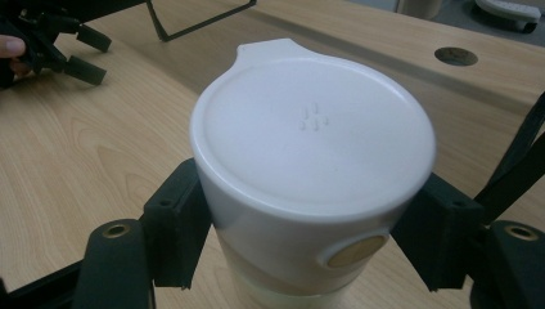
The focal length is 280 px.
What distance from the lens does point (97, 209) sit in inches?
8.57

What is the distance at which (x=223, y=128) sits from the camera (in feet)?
0.235

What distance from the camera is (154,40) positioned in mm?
420

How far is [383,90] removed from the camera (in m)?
0.081

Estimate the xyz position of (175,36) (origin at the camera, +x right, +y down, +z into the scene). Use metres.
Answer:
(-0.146, -0.178, 0.421)

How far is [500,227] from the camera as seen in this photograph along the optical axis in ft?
0.208

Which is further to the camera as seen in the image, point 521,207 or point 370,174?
point 521,207

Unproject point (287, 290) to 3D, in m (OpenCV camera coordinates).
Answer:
(0.004, 0.040, 0.082)

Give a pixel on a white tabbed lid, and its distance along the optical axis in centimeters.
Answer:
(312, 146), 6.9 centimeters

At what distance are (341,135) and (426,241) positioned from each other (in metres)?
0.038

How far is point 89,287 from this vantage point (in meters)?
0.049

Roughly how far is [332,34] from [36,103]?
38.6 cm

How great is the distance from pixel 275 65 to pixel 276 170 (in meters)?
0.041

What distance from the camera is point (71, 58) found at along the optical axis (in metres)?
0.309

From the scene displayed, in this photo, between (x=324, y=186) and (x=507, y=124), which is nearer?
(x=324, y=186)

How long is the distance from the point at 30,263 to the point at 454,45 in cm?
48.1

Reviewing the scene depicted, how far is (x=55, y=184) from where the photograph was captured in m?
0.238

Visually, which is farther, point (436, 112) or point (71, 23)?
point (71, 23)

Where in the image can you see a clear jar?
(302, 256)
